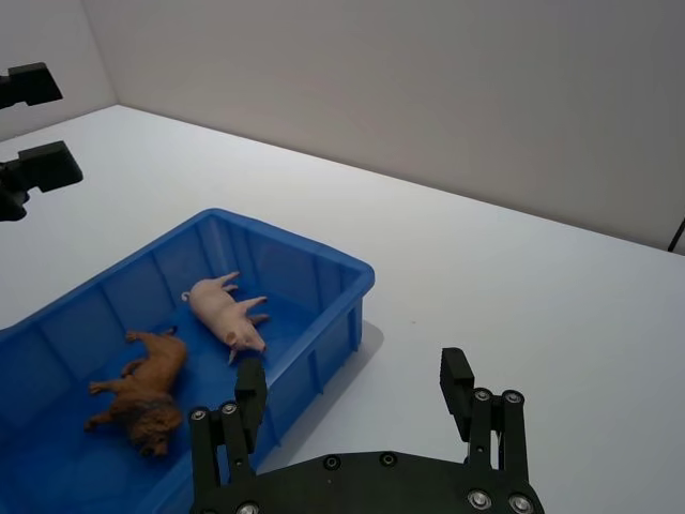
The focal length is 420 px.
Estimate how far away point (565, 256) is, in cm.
41.3
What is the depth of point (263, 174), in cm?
59.0
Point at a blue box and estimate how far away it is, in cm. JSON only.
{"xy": [333, 275], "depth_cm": 32.4}
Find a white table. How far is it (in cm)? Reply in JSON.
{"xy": [557, 300], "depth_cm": 36.8}
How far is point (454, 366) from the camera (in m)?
0.16
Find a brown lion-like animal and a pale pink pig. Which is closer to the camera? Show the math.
Brown lion-like animal: pixel (141, 386), depth ~ 27.9 cm
Pale pink pig: pixel (227, 315), depth ~ 33.2 cm
Compare the depths: 27.9 < 33.2
Answer: brown lion-like animal
